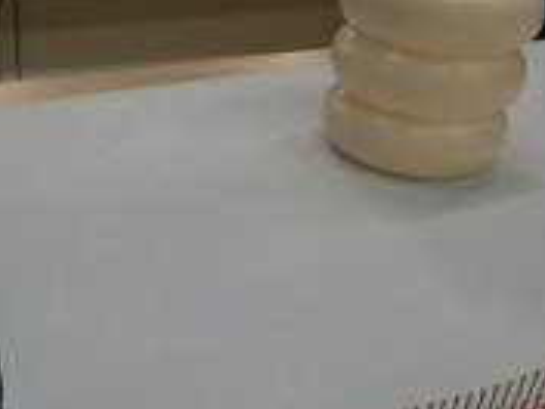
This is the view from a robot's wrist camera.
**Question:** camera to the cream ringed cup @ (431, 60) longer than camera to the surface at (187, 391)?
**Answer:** yep

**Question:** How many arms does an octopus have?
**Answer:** An octopus has eight arms.

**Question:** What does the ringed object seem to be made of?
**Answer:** It seems to be made of smooth, shiny plastic.

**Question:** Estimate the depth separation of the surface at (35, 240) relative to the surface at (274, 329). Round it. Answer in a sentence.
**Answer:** Relative to the surface at (274, 329), the surface at (35, 240) is further back by 0.04 meters.

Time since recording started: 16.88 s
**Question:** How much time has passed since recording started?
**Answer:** 16.88 seconds

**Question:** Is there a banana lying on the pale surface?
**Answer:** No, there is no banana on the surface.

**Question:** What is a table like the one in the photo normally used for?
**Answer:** Putting things on

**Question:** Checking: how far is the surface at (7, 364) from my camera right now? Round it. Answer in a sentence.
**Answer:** The distance between the lens and the surface at (7, 364) is 0.21 meters.

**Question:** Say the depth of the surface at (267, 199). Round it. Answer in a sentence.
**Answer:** The camera sees the surface at (267, 199) at a depth of 0.33 meters.

